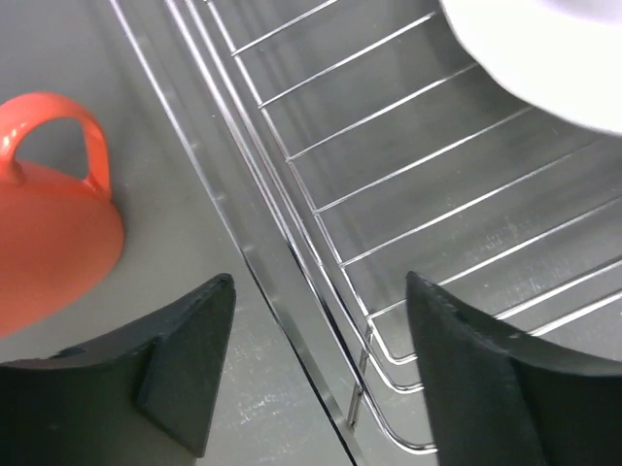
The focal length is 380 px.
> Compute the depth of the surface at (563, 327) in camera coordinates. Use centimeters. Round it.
21 cm
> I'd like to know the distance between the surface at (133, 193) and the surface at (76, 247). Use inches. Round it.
2 in
